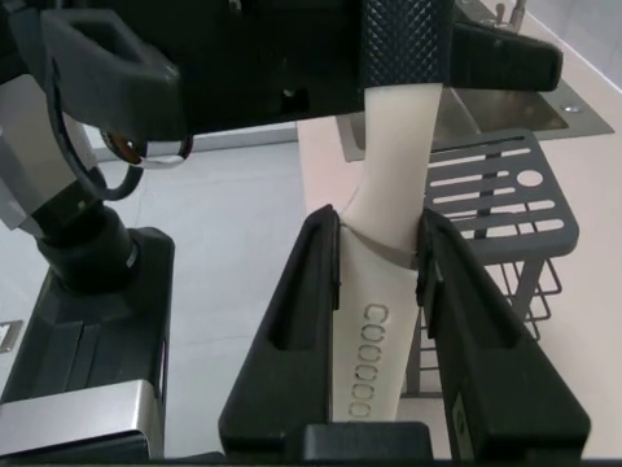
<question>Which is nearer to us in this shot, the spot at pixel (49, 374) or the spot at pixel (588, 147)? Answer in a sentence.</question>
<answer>Looking at the spot at pixel (49, 374) and the spot at pixel (588, 147), the camera sits closer to the spot at pixel (49, 374).</answer>
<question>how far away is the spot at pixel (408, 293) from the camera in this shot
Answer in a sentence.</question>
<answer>The z-distance from the camera to the spot at pixel (408, 293) is 124 millimetres.</answer>
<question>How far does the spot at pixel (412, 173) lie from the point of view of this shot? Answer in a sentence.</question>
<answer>Seen from the camera, the spot at pixel (412, 173) lies at a depth of 110 millimetres.</answer>
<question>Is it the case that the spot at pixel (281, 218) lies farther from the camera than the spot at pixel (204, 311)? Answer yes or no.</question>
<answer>Yes.</answer>
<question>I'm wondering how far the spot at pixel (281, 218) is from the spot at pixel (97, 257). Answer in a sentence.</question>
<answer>A string stretched from the spot at pixel (97, 257) to the spot at pixel (281, 218) would measure 1097 millimetres.</answer>
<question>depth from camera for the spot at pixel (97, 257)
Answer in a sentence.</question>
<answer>Measured from the camera, the spot at pixel (97, 257) is 475 millimetres away.</answer>
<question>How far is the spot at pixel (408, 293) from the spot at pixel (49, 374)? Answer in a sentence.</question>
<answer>The Euclidean distance from the spot at pixel (408, 293) to the spot at pixel (49, 374) measures 450 millimetres.</answer>
